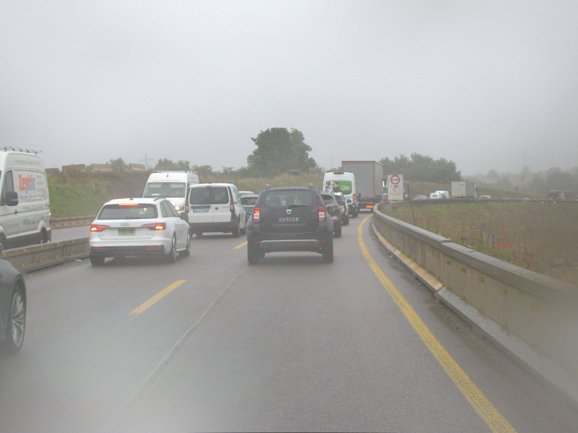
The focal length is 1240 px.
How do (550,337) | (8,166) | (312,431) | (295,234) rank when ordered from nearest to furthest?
(312,431)
(550,337)
(295,234)
(8,166)

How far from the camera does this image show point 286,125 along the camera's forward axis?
25.0 m

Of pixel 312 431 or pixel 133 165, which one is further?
pixel 133 165

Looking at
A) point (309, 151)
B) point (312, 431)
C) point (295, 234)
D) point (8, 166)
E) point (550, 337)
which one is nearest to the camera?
point (312, 431)

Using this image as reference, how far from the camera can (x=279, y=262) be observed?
25.1 meters

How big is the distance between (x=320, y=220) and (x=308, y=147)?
248 inches

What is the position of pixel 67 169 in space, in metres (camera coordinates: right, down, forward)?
(-4.51, -0.94, 25.18)

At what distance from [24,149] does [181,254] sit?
4.83 metres

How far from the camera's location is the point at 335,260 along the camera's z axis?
25064 millimetres

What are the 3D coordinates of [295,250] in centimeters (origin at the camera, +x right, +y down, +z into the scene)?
(13, 71, 2579)

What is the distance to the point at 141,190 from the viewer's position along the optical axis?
2523 cm

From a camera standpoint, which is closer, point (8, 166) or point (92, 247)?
point (92, 247)

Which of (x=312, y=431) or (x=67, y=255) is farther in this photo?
(x=67, y=255)

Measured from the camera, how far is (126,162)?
25.2 meters

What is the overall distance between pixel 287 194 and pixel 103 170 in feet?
12.4

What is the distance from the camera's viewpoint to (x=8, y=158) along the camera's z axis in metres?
27.2

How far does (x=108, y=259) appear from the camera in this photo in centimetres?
2525

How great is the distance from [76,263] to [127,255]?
2.10 meters

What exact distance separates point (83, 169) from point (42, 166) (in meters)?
3.38

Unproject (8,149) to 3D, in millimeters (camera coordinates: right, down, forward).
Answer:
(-6312, -1487, 27862)

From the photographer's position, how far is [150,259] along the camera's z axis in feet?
82.6

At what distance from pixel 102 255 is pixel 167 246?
132cm

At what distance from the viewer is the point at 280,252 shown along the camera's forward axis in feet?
82.9
